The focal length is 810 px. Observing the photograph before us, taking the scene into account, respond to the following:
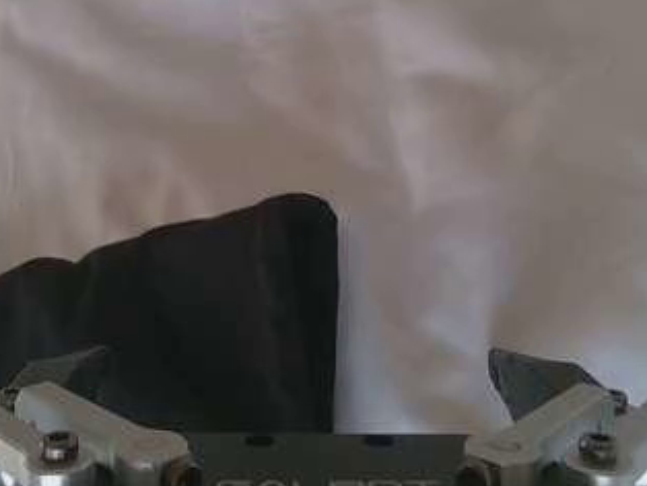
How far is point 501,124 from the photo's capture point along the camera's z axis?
0.887ft

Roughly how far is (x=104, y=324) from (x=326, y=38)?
15.4 centimetres

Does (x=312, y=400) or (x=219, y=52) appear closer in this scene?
(x=312, y=400)

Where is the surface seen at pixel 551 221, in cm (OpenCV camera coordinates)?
(6.5, -0.7, 23.9)

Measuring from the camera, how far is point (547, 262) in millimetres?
233

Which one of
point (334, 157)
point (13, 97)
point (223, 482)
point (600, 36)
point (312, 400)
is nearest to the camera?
point (223, 482)

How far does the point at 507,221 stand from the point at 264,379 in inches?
3.41

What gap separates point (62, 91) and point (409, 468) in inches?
13.87

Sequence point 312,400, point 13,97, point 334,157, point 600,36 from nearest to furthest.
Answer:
point 312,400 → point 600,36 → point 334,157 → point 13,97

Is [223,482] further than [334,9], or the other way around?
[334,9]

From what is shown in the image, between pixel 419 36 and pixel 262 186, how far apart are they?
0.085 meters

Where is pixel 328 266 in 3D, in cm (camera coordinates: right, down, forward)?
(0.1, 0.7, 26.4)

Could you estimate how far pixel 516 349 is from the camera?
225 mm

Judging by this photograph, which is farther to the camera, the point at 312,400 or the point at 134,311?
the point at 134,311

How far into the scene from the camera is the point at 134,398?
0.843 feet

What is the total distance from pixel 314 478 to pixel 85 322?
16.9 centimetres

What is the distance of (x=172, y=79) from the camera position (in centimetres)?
38.3

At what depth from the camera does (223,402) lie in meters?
0.244

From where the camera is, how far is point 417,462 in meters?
0.136

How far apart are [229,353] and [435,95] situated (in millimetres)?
120

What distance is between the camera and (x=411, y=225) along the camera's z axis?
0.881 ft

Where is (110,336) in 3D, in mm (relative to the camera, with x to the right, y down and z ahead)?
(-72, 32, 271)

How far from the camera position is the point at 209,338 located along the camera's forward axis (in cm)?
25.4
